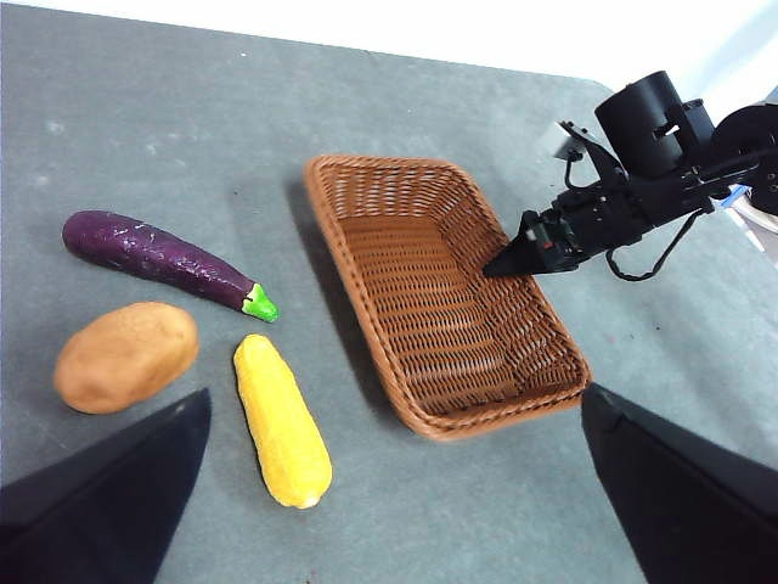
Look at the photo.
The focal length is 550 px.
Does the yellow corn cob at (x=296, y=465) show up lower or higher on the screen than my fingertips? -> lower
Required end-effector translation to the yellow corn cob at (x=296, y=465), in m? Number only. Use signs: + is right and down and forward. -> [-0.066, 0.157, 0.180]
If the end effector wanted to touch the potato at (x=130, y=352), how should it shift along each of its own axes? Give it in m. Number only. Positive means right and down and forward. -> [-0.166, 0.083, 0.195]
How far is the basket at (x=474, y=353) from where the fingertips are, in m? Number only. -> 0.393
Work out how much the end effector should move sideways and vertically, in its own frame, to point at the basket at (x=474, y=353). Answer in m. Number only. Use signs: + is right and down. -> [0.072, 0.163]
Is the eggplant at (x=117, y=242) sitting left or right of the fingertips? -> left
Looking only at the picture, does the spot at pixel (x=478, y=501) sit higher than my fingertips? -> no
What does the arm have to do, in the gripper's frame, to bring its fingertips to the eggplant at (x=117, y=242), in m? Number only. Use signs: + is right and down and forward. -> [-0.211, 0.038, 0.288]
